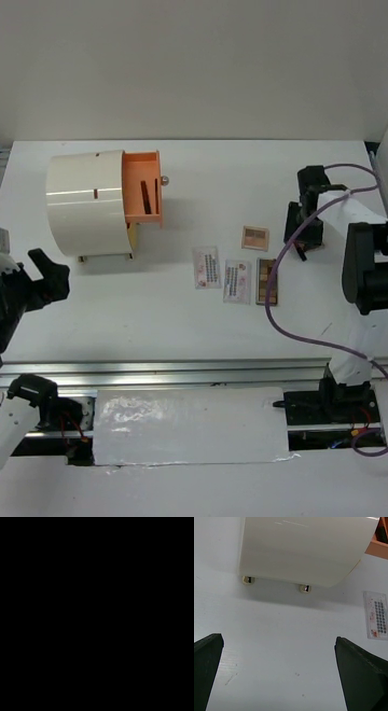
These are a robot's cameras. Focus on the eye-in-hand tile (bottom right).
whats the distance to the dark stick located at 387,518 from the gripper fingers Looks like 0.315 m.
